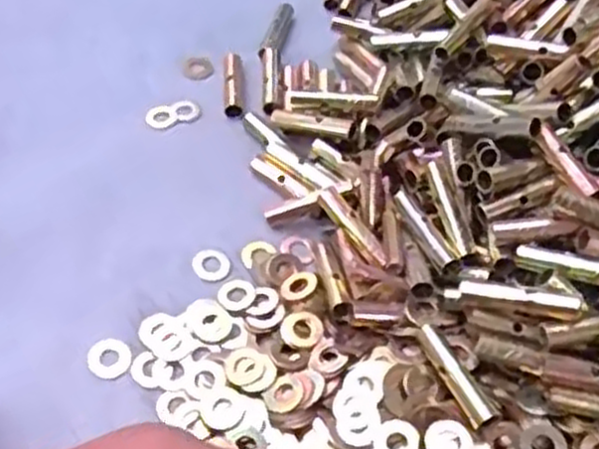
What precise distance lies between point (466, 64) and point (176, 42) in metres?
0.159

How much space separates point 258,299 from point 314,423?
6.3 centimetres

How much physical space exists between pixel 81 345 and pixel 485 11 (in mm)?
255

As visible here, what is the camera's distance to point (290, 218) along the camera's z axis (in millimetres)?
362

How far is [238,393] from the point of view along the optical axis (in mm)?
312

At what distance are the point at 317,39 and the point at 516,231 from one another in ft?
0.680

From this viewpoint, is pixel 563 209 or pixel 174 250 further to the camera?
pixel 174 250

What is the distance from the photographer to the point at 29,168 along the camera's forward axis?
0.374 meters

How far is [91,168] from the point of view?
0.381m

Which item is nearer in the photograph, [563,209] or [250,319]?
[563,209]

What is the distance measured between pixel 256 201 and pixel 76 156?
0.092m

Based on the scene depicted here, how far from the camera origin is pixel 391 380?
30.3 cm

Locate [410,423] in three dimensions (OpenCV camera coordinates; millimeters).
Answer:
(41, 74, 292)

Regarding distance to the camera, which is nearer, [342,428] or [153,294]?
[342,428]

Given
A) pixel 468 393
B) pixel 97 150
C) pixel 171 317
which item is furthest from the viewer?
pixel 97 150

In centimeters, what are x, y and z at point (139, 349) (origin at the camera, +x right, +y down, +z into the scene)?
(-6.6, 5.1, 32.2)

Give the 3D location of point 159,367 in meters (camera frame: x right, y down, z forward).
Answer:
(-0.057, 0.057, 0.317)

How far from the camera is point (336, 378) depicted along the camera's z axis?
0.308m

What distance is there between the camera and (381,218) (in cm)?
34.6

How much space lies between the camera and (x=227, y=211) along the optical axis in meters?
0.369

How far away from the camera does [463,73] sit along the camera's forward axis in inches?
15.90

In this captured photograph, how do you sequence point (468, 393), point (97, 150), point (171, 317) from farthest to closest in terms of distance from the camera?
point (97, 150) > point (171, 317) > point (468, 393)

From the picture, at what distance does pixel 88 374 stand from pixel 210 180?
11.4cm
